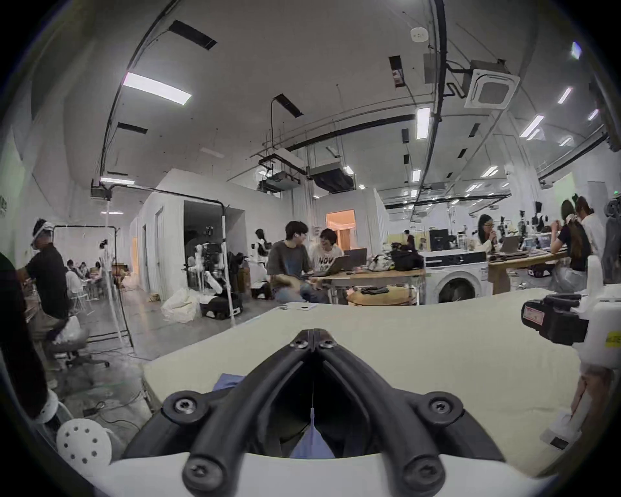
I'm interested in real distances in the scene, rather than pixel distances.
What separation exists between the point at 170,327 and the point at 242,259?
2.456 m

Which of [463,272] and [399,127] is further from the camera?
[399,127]

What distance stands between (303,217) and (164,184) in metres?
4.623

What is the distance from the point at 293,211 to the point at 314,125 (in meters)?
3.183

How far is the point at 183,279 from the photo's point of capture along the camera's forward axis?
10.960 ft

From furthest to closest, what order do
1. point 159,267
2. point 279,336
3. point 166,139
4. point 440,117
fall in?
point 166,139, point 159,267, point 440,117, point 279,336

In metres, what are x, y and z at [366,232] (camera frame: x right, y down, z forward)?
(1.976, -0.600, 6.299)

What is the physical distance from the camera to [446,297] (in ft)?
4.092

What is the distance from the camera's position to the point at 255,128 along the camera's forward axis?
206.61 inches

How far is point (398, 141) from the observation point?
6.190 meters

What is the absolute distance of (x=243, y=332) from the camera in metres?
0.829

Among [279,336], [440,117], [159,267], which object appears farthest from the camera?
[159,267]

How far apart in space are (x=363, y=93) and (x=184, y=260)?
6.348 metres

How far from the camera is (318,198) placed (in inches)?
272.50

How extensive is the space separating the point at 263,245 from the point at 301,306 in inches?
115.20

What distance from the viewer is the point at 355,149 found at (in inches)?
269.85

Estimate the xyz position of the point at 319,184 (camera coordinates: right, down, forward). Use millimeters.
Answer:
(294, -2160, 5924)

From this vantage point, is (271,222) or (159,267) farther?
(271,222)

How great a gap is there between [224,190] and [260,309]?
3.337 meters

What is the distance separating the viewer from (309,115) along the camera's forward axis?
4922mm

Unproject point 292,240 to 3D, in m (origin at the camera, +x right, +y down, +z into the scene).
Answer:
(-0.203, -0.097, 2.064)

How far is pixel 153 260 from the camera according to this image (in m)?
3.728
